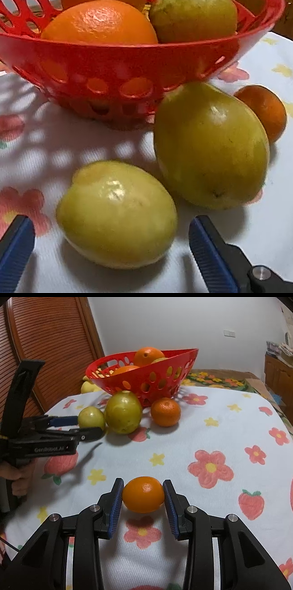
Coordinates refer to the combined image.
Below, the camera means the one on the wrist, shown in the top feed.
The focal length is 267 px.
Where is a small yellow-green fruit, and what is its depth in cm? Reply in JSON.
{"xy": [115, 214], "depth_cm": 9.9}
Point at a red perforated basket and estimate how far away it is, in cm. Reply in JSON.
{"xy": [115, 69], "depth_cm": 11.4}
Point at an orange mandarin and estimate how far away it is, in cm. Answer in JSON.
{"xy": [265, 110], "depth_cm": 15.2}
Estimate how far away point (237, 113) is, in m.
0.115
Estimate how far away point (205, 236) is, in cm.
9.8
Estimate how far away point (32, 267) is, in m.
0.124
